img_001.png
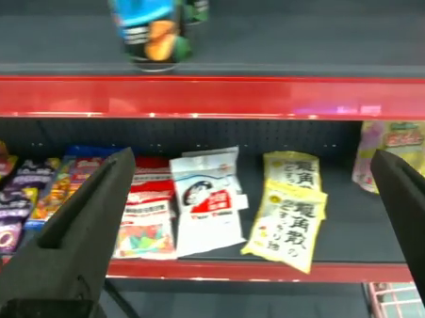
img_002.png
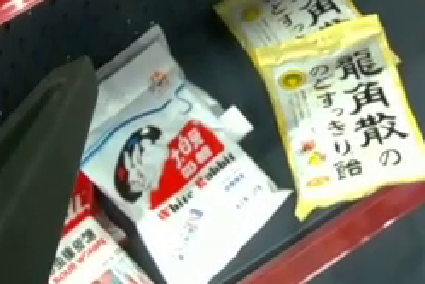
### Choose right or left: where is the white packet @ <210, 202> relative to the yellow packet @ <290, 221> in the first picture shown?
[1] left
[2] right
1

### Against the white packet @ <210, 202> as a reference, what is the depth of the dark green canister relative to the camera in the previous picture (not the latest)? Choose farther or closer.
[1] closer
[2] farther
1

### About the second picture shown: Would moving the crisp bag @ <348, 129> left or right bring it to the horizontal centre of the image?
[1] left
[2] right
1

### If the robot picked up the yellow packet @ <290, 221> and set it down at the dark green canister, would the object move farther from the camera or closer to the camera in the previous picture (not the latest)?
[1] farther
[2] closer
2

